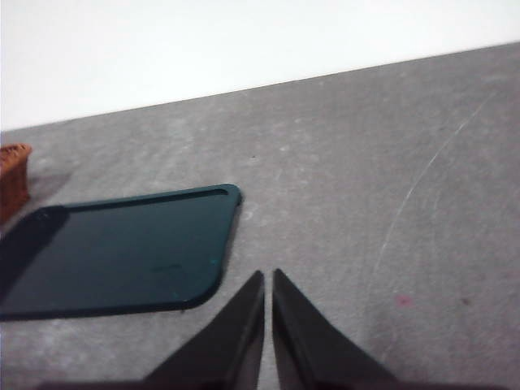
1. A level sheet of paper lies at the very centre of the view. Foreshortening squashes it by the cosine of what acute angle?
57°
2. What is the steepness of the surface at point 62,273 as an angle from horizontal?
1°
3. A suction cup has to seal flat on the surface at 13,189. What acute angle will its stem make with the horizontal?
23°
